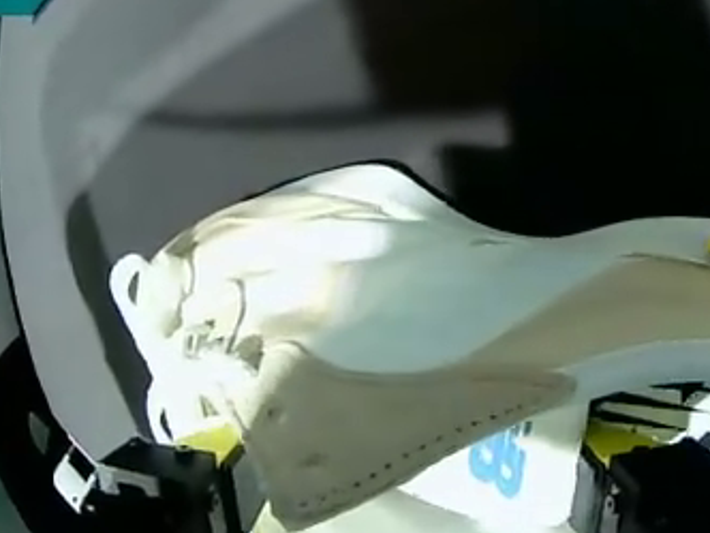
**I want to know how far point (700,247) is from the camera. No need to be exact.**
About 9 cm.

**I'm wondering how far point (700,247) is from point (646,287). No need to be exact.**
Close to 4 cm.

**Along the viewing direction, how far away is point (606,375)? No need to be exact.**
Looks like 6 cm.

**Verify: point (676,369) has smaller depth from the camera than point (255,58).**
Yep.

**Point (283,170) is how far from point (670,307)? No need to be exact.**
Roughly 17 cm in a straight line.

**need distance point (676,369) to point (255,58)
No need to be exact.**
20 cm

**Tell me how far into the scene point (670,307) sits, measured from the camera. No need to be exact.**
6 cm, roughly.

